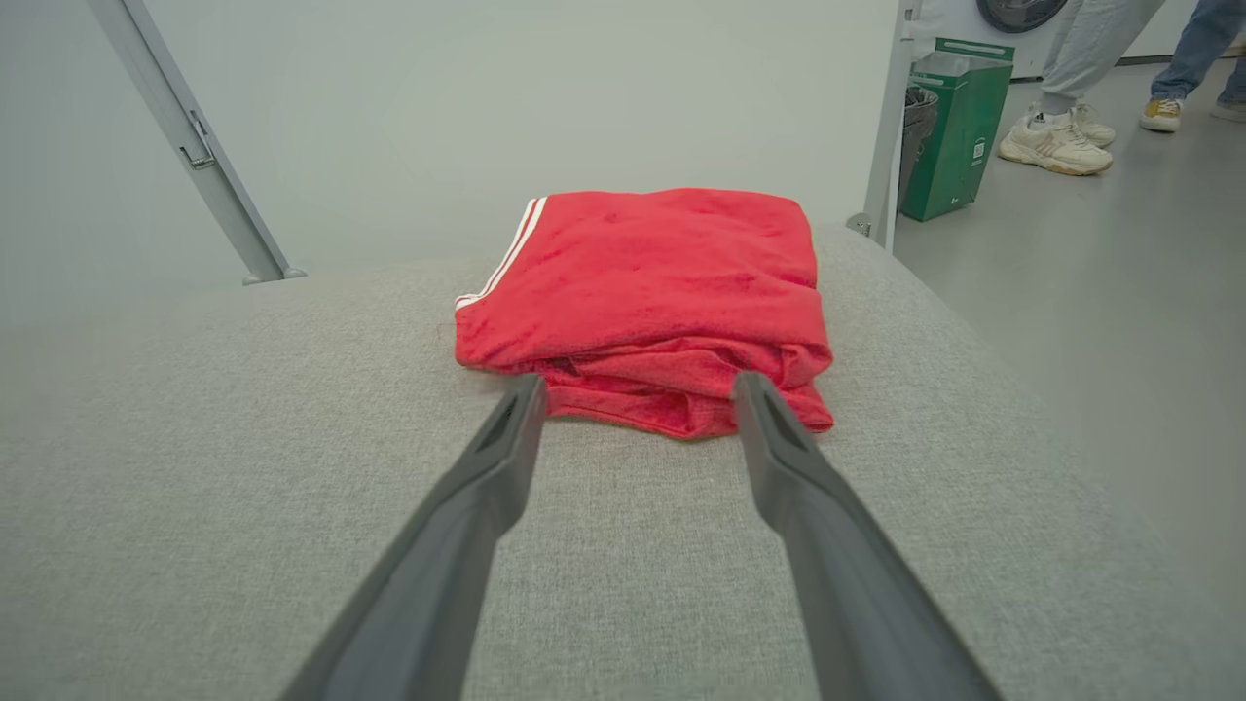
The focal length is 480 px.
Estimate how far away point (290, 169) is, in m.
0.689
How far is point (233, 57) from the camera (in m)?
0.603
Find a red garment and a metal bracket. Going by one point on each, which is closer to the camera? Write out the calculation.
Red garment: at (646, 298), depth ≈ 23.7 cm
Metal bracket: at (205, 162), depth ≈ 68.2 cm
Comparison: 23.7 < 68.2
Closer: red garment
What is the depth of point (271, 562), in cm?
20.4
